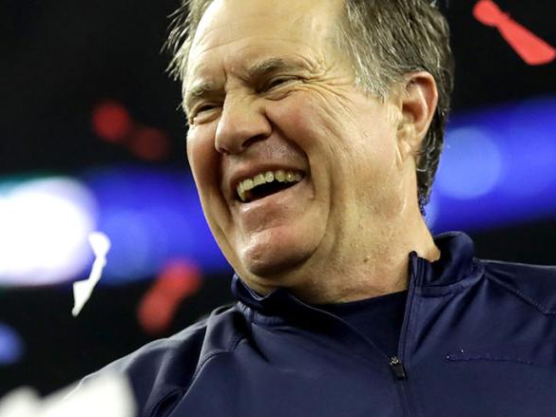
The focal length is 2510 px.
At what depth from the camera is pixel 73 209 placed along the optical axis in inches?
166

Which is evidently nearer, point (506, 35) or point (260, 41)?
point (260, 41)

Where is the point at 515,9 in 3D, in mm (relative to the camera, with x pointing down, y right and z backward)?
(-319, 381, -4039)

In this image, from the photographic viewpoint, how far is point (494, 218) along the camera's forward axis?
12.8 ft

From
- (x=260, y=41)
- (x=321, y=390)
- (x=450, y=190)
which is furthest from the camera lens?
(x=450, y=190)

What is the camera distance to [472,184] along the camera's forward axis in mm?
3884

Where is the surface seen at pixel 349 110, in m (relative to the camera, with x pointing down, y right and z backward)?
(-0.12, 0.09, -3.16)

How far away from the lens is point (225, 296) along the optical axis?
3.99 metres

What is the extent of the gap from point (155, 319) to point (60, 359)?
6.6 inches

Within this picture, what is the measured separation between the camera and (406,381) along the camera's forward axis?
101 inches

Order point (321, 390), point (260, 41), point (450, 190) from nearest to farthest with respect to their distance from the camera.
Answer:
1. point (321, 390)
2. point (260, 41)
3. point (450, 190)

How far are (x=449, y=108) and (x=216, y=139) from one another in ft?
1.95

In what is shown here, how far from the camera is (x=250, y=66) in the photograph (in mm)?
3086

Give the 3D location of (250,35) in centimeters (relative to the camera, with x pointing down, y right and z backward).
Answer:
(-22, -3, -314)

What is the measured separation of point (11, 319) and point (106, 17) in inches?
21.6

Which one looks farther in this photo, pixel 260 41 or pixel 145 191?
pixel 145 191

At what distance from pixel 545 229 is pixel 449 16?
0.38 m

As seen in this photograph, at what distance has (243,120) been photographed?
303cm

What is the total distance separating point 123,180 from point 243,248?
4.00ft

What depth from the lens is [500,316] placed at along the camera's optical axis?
111 inches

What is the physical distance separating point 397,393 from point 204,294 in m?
1.46

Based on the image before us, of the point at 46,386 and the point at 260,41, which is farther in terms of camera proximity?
the point at 46,386

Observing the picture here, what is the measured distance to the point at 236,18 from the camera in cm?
316
